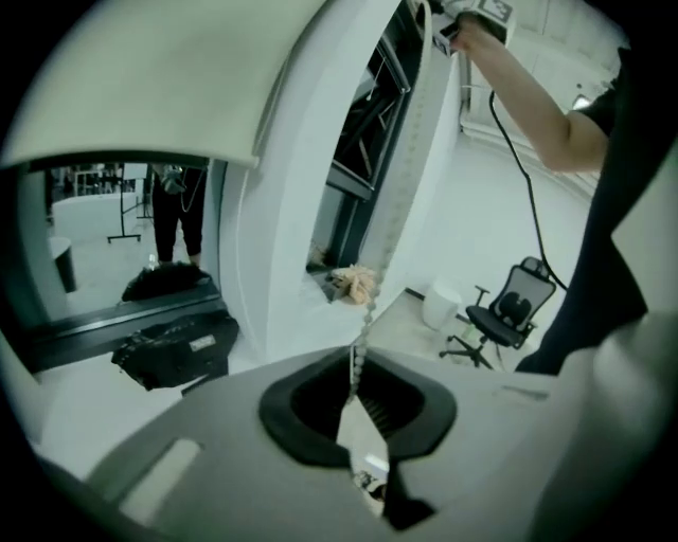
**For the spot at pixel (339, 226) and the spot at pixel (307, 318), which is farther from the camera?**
spot at pixel (339, 226)

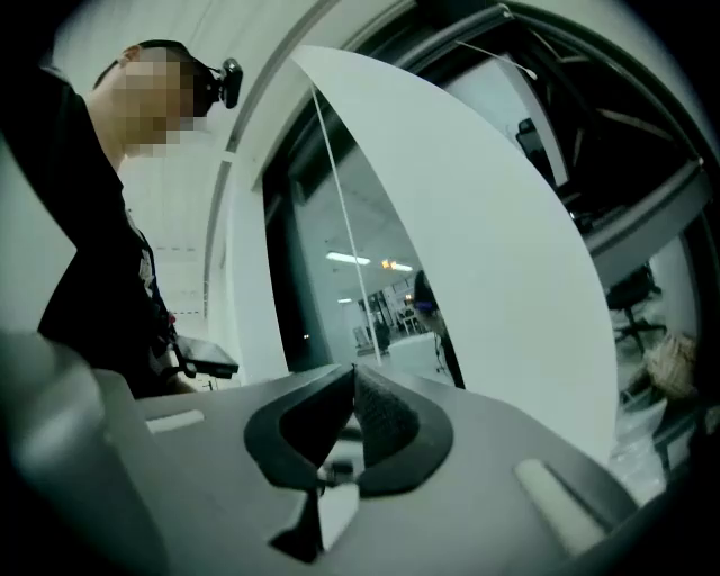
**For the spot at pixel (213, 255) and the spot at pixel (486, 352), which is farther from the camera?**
spot at pixel (213, 255)

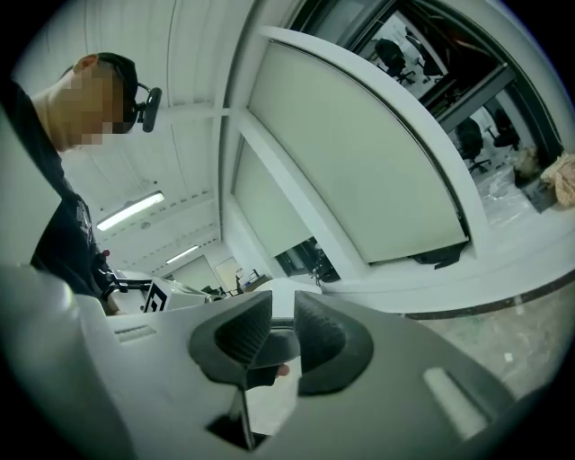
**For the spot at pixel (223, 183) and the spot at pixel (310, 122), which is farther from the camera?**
spot at pixel (223, 183)

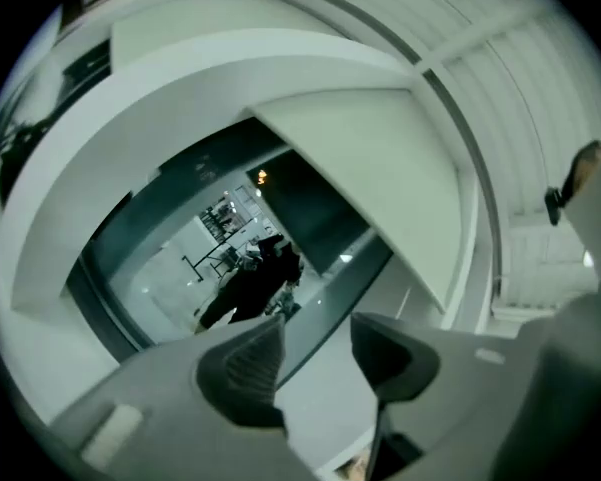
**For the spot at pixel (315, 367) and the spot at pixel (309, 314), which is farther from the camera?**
spot at pixel (309, 314)

